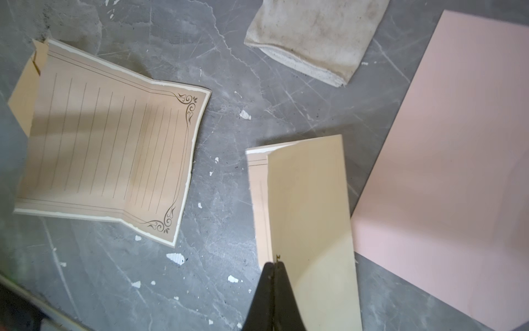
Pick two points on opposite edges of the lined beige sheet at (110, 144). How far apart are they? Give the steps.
True span ≈ 18.5 cm
Edges: (93, 218), (128, 72)
Span in pixels = √((128 − 93)² + (218 − 72)²) = 150 px
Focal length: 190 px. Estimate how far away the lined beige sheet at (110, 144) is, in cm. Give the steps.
Distance from the camera = focal length × true span ÷ span in pixels = 190 × 18.5 ÷ 150 = 23.4 cm
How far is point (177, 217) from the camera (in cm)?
23.3
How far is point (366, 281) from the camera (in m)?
0.174
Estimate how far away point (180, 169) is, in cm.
23.5
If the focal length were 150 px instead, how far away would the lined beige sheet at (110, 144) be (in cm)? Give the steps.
Distance from the camera = focal length × true span ÷ span in pixels = 150 × 18.5 ÷ 150 = 18.5 cm
